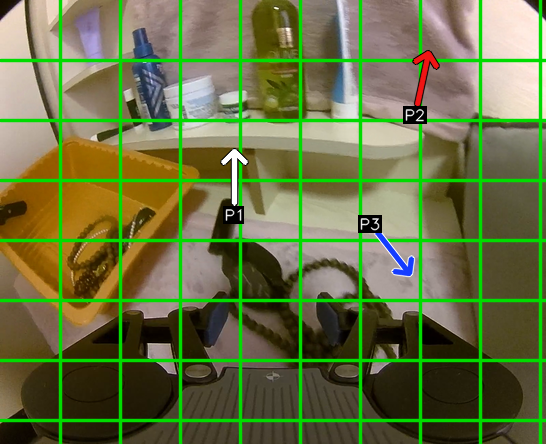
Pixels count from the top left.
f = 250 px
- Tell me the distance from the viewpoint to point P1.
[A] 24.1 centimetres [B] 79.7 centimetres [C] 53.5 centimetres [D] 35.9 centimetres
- [D] 35.9 centimetres
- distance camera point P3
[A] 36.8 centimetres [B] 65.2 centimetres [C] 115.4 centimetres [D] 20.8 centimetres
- [D] 20.8 centimetres
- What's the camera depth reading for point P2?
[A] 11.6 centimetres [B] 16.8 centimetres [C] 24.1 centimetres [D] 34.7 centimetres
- [B] 16.8 centimetres
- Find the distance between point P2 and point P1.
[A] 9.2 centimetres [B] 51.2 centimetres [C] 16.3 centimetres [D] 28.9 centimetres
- [D] 28.9 centimetres
